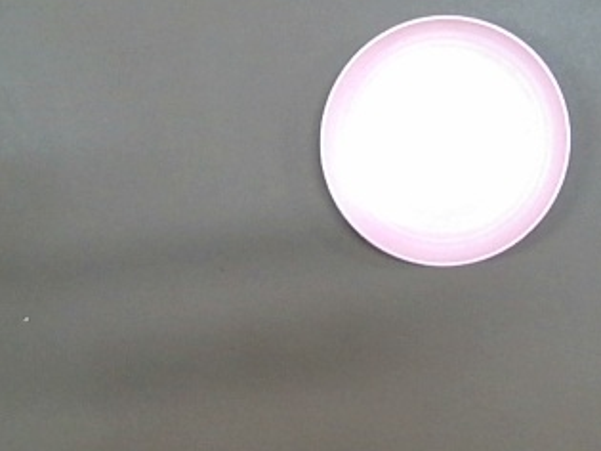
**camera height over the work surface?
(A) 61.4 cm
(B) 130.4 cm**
A

